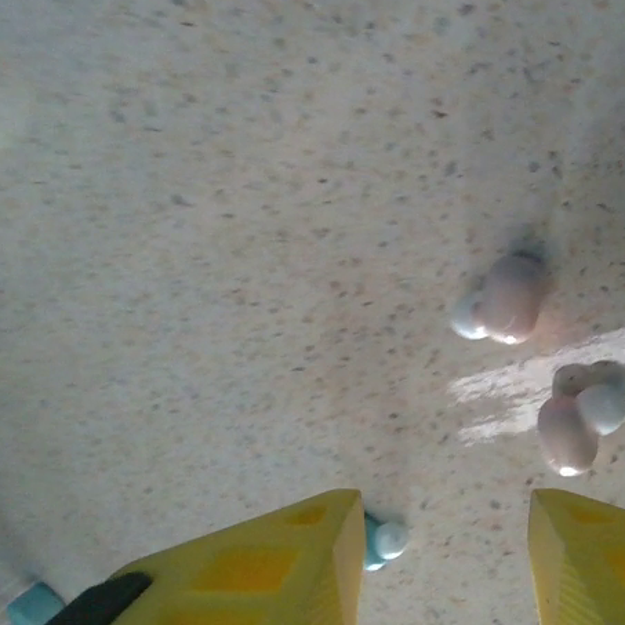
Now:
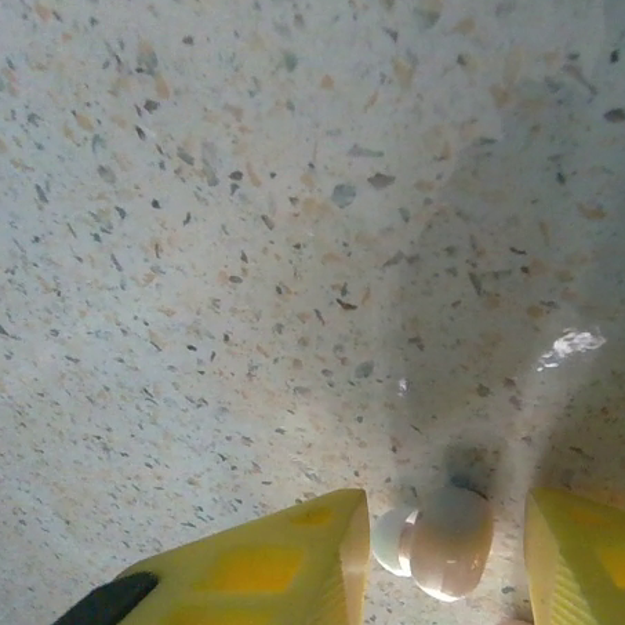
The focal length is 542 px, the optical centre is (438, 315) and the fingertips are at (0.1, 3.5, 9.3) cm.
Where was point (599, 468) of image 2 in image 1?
[619, 220]
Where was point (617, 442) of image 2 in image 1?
out of view
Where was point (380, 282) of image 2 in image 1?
[463, 89]
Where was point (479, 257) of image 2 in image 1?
[529, 54]
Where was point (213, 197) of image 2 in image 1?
[352, 46]
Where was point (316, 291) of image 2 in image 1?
[419, 108]
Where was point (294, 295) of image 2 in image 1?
[403, 115]
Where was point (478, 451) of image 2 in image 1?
[531, 226]
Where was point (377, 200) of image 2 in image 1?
[464, 24]
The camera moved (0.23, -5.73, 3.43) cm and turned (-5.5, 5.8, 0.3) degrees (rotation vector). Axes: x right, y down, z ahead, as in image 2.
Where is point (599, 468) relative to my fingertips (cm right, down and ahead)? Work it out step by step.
Match in image 1: (619, 220)
Lens distortion: small
With the camera's turn undone = (619, 220) rotated by (5.5, -5.8, -0.3) degrees = (562, 168)
Parallax in y = 168 - 468 = -300 px
Pixels from centre = 168 - 315 = -147 px
Depth = (focal length * move down - pixels from centre * move ahead) / parallax = (542 * (-5.73) - (-147) * 3.43) / (-300) = (-3105.66 - (-504.21)) / (-300) = -2601.45 / (-300) = 8.7 cm
Right of the camera = (x - centre x) * depth / focal length = (599 - 438) * 8.7 / 542 = 2.6 cm
Down from the camera = (y - centre y) * depth / focal length = (468 - 315) * 8.7 / 542 = 2.5 cm
Offset = (right, down, depth) - fingertips = (2.6, 2.5, 8.7) - (0.1, 3.5, 9.3) = (2.5, -1.0, -0.6) cm
If I closed now, would that point be between the fingertips? maybe
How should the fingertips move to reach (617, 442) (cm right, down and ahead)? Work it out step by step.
Match in image 1: out of view, so can't triangulate
Depth by eye: about 8.2 cm
Right of the camera = (x - centre x) * depth / focal length = (617 - 438) * 8.2 / 542 = 2.7 cm
Down from the camera = (y - centre y) * depth / focal length = (442 - 315) * 8.2 / 542 = 1.9 cm
Offset = (right, down, depth) - fingertips = (2.7, 1.9, 8.2) - (0.1, 3.5, 9.3) = (2.6, -1.6, -1.1) cm
If I closed now, would that point be between the fingertips? no
